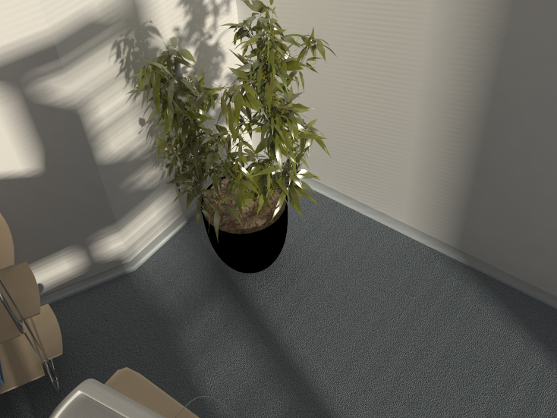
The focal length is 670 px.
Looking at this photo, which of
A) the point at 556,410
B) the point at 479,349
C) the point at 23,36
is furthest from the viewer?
the point at 479,349

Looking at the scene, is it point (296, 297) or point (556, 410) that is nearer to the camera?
point (556, 410)

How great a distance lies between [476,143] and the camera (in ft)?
7.49

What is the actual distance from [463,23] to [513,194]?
2.13ft

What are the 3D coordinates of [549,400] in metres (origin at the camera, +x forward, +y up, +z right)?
(2.27, -0.64, 0.91)

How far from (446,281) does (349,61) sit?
0.93 m

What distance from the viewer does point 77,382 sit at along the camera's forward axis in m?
2.42

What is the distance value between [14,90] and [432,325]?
1.64 metres

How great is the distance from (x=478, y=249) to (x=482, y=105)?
0.67 m

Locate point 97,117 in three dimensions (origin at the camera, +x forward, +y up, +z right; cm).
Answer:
(225, 31, -61)

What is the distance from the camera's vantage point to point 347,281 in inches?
104

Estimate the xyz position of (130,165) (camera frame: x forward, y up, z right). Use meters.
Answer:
(2.49, 0.16, -0.55)

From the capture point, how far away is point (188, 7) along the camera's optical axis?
2.38m

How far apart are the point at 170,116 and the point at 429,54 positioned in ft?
2.81

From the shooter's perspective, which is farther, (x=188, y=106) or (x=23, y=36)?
(x=188, y=106)

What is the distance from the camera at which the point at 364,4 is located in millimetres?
2203

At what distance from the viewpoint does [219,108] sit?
2.80m

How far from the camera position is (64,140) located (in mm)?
2221

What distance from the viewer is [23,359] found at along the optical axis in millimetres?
2337

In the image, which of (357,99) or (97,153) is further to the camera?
(357,99)

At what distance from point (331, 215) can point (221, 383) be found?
0.88 metres

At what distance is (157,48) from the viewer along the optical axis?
2.34 metres

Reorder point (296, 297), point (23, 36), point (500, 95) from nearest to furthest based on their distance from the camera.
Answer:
point (23, 36) < point (500, 95) < point (296, 297)
